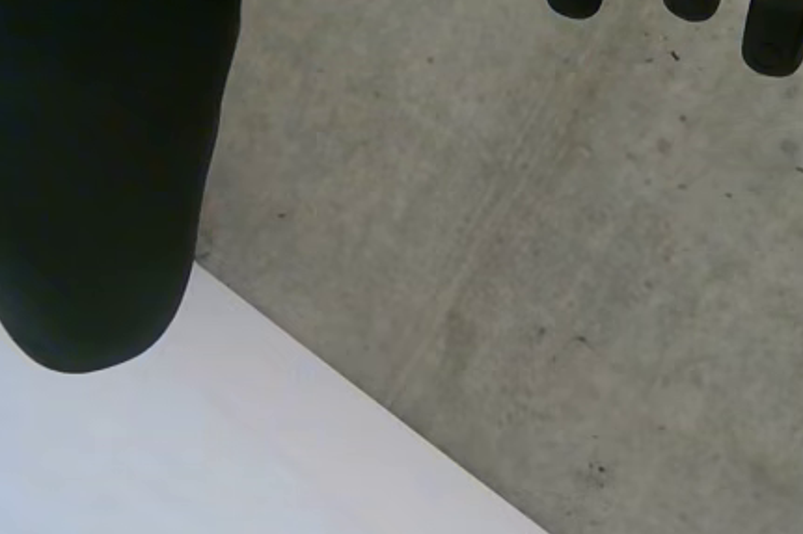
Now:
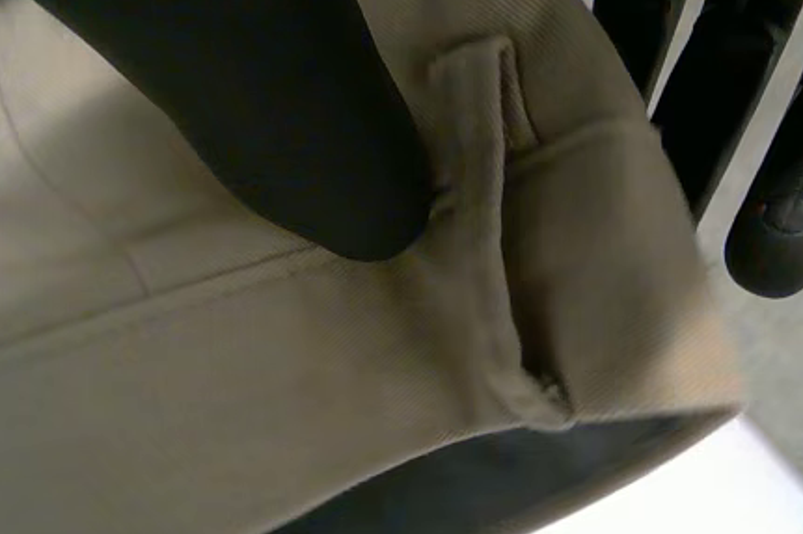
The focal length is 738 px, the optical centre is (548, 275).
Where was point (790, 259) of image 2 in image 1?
moved
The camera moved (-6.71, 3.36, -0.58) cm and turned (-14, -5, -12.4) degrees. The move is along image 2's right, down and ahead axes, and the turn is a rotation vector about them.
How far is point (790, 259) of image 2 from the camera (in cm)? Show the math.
In image 1: it moved, so can't triangulate
Depth ≈ 11.9 cm
